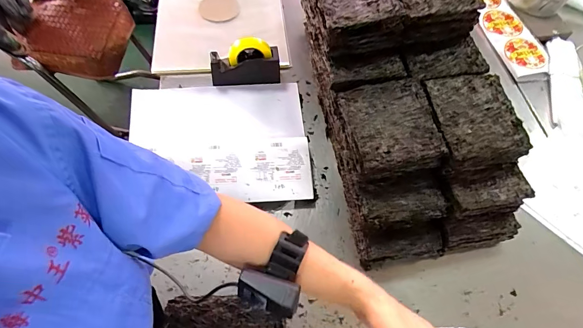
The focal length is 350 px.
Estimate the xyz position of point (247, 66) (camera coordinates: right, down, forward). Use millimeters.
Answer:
(-122, -272, 967)

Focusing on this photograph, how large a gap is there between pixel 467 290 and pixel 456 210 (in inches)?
8.04

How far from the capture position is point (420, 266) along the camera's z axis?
2.643 feet

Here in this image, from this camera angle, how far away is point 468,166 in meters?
0.736

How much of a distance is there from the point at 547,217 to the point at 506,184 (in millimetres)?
227

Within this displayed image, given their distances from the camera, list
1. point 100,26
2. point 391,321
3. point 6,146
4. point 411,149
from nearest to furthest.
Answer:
point 6,146
point 391,321
point 411,149
point 100,26

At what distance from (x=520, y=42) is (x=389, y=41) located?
576mm

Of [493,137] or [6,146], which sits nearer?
[6,146]

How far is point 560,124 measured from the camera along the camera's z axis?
0.981 metres

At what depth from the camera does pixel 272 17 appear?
3.498ft

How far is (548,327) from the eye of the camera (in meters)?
0.741

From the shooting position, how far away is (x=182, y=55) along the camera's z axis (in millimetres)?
1344

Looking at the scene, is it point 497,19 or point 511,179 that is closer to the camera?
point 511,179

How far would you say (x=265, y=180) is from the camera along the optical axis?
847 millimetres

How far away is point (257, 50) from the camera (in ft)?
3.079

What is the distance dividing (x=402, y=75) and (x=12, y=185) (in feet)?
2.428

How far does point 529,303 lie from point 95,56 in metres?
1.489

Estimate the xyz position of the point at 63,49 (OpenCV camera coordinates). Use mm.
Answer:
(-795, -400, 1205)

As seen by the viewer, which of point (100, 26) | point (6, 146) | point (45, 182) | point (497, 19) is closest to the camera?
point (6, 146)

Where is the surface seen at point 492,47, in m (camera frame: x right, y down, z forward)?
(0.636, -0.370, 1.096)

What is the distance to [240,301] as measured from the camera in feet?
1.769

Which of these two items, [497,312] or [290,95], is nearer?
[497,312]

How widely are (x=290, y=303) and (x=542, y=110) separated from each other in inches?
39.80
